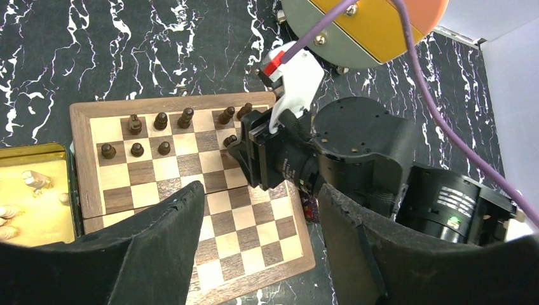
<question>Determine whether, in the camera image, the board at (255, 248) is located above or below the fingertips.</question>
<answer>The board at (255, 248) appears below the fingertips in the camera image.</answer>
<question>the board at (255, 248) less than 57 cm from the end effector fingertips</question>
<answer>yep</answer>
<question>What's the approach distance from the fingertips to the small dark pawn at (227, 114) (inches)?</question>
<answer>Close to 8.2 in.</answer>
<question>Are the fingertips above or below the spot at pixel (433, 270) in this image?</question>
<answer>The fingertips appear above the spot at pixel (433, 270) in the image.</answer>
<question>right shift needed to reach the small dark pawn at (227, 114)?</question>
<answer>nope</answer>
